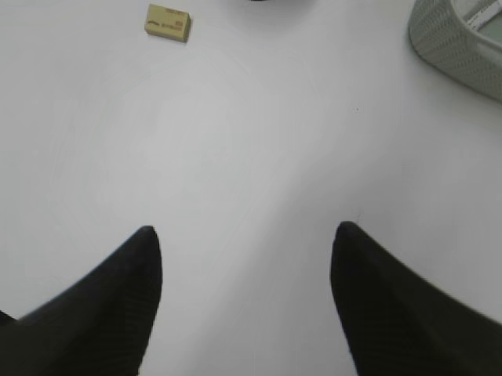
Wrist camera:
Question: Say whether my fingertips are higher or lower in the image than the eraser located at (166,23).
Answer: Lower

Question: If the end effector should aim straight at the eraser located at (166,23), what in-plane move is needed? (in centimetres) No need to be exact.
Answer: 6 cm left and 6 cm up

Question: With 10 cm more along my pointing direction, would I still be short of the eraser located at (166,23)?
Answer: Yes

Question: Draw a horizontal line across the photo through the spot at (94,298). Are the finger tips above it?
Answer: Yes

